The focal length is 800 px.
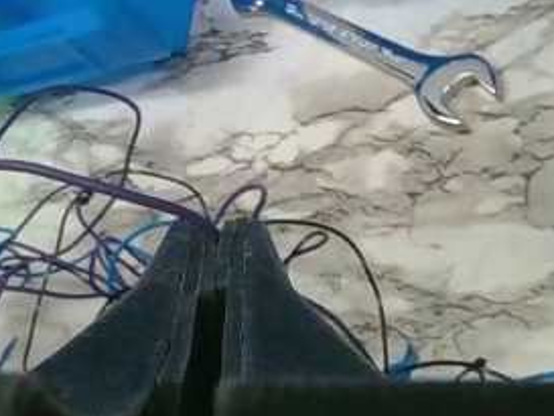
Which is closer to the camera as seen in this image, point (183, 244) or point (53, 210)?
point (183, 244)

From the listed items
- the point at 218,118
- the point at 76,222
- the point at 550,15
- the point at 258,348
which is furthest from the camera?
the point at 76,222

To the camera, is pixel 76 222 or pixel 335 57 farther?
pixel 76 222

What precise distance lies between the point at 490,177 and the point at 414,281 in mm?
45

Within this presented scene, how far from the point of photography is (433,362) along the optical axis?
26.9 centimetres

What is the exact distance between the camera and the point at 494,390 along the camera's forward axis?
3.4 cm

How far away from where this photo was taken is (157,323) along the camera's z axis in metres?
0.094

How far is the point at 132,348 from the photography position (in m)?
0.086

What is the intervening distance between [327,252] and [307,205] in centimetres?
2.2

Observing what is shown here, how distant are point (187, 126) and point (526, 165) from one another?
0.520 feet

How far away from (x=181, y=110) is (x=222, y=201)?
58mm

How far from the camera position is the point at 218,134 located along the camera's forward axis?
0.355m

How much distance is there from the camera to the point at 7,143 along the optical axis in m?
0.435

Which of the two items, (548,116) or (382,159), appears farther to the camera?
(382,159)

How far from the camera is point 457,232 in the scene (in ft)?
0.918

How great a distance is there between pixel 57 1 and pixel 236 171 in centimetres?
18.9

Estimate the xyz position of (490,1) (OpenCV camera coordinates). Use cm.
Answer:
(8.3, -8.1, 30.6)

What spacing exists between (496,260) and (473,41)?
88 millimetres

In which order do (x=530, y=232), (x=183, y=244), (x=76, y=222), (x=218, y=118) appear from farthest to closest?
(x=76, y=222)
(x=218, y=118)
(x=530, y=232)
(x=183, y=244)

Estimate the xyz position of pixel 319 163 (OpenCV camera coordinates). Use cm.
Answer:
(1.7, -1.8, 32.0)

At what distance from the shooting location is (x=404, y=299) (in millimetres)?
282

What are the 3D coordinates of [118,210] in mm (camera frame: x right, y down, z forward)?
(-74, 0, 371)

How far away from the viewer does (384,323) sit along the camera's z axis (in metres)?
0.283
